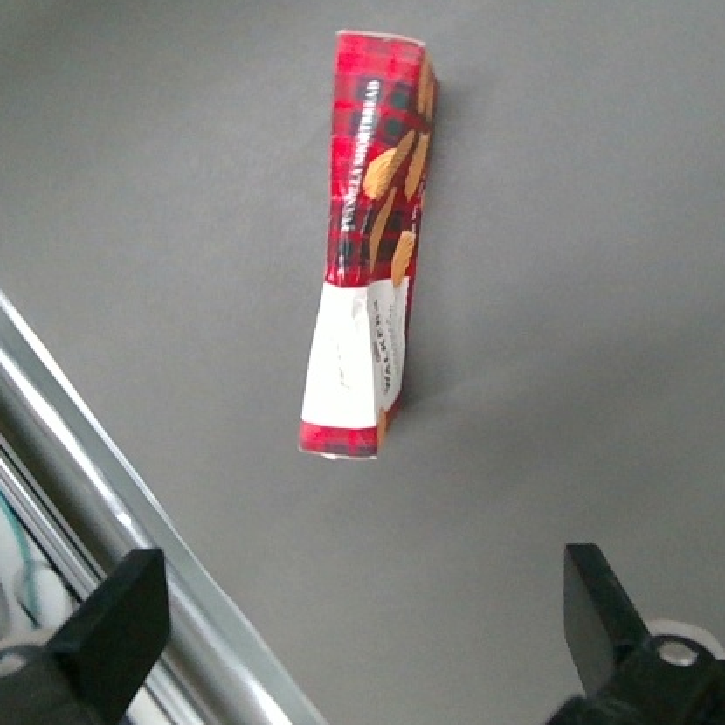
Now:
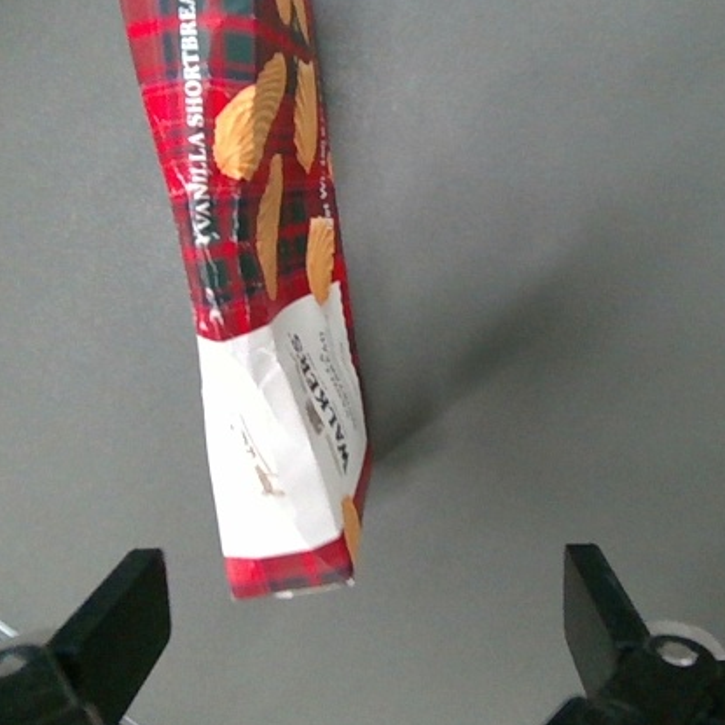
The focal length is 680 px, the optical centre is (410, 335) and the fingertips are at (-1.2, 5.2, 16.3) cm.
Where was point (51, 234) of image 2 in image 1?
[228, 200]
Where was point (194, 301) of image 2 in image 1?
[329, 261]
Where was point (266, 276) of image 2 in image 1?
[371, 258]
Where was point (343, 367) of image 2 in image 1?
[398, 333]
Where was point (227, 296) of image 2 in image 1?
[350, 262]
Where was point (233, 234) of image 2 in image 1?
[361, 229]
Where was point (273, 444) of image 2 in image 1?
[351, 357]
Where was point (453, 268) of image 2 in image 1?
[488, 286]
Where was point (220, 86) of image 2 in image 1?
[377, 145]
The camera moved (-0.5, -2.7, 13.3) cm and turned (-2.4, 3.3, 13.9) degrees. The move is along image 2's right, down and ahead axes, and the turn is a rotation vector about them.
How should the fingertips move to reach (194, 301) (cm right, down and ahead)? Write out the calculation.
Match in image 1: (329, 261)
Lens distortion: small
Without the rotation = (329, 261) rotated by (2.4, -3.3, -13.9) degrees = (270, 258)
Shift in x = 270 - 194 = 76 px
Pixels from centre = 270 - 410 = -140 px
Depth = (focal length · move right - pixels from centre · move ahead) / shift = (680 · (-0.5) - (-140) · 13.3) / 76 = (-340 - (-1862)) / 76 = 1522 / 76 = 20.0 cm
Right of the camera = (x - centre x) · depth / focal length = (194 - 410) · 20.0 / 680 = -6.4 cm
Down from the camera = (y - centre y) · depth / focal length = (301 - 335) · 20.0 / 680 = -1.0 cm
Offset = (right, down, depth) - fingertips = (-6.4, -1.0, 20.0) - (-1.2, 5.2, 16.3) = (-5.2, -6.2, 3.7) cm
Would the fingertips close on that exact spot? no
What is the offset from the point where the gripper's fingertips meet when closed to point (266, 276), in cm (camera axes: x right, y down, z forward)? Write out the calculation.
Match in image 1: (371, 258)
Lens distortion: small
Without the rotation = (371, 258) rotated by (2.4, -3.3, -13.9) degrees = (311, 245)
Shift in x = 311 - 266 = 45 px
Pixels from centre = 311 - 410 = -99 px
Depth = (focal length · move right - pixels from centre · move ahead) / shift = (680 · (-0.5) - (-99) · 13.3) / 45 = (-340 - (-1316.7)) / 45 = 976.7 / 45 = 21.7 cm
Right of the camera = (x - centre x) · depth / focal length = (266 - 410) · 21.7 / 680 = -4.6 cm
Down from the camera = (y - centre y) · depth / focal length = (276 - 335) · 21.7 / 680 = -1.9 cm
Offset = (right, down, depth) - fingertips = (-4.6, -1.9, 21.7) - (-1.2, 5.2, 16.3) = (-3.4, -7.1, 5.4) cm
Would the fingertips close on that exact spot? no
